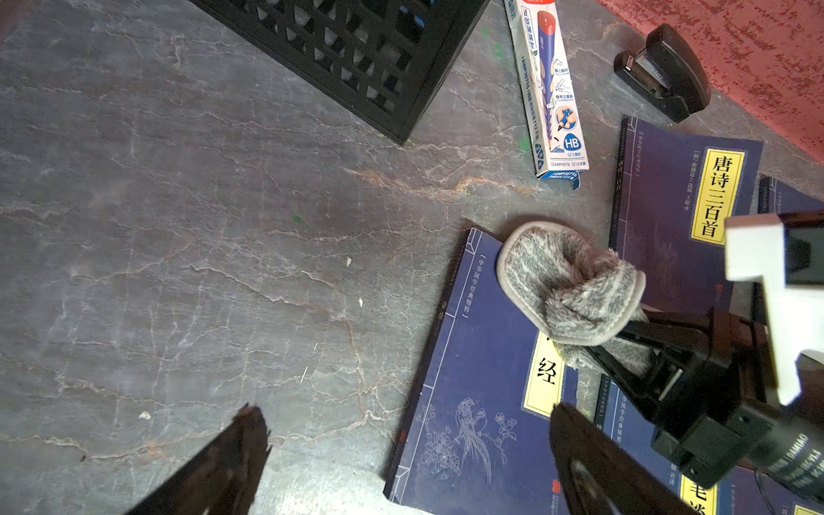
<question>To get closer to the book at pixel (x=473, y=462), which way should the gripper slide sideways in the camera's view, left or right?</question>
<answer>right</answer>
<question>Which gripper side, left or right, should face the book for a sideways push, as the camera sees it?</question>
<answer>right</answer>
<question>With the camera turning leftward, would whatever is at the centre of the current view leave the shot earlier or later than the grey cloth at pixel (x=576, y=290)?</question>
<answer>later</answer>
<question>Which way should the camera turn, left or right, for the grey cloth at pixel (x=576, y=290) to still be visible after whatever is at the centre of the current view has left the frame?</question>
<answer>right</answer>
